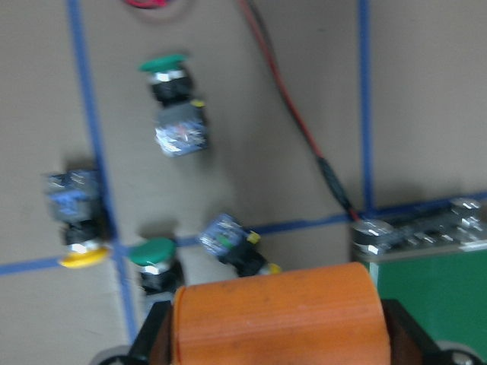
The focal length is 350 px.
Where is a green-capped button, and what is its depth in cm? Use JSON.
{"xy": [154, 251], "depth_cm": 29.6}
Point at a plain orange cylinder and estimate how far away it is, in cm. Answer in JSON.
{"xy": [315, 315], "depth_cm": 12.8}
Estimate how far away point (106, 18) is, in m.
0.287
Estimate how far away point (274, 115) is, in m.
0.317
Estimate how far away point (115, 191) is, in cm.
31.5
